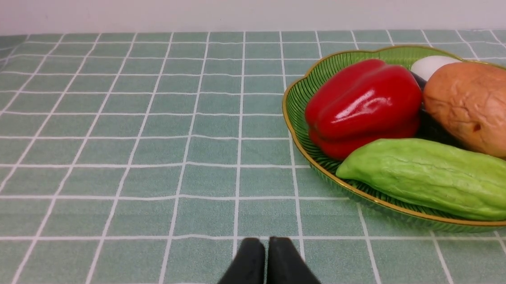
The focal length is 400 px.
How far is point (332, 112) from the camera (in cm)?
33.1
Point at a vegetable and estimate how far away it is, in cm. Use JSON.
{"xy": [438, 176], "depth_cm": 28.2}
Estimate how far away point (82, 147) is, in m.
0.379
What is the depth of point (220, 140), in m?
0.387
